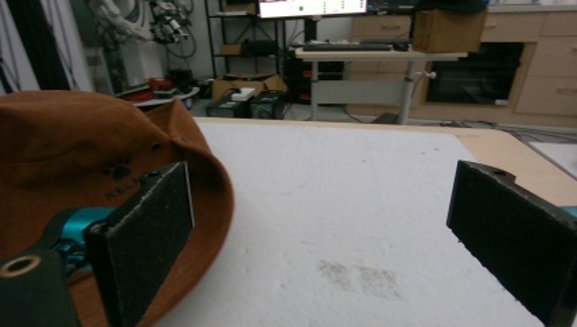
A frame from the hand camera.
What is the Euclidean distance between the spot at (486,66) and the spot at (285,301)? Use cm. 287.4 cm
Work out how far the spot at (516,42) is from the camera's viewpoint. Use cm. 226.4 cm
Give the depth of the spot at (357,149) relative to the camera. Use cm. 38.9 cm
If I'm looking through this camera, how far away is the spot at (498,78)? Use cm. 240.0 cm
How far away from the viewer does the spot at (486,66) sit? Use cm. 239.0 cm
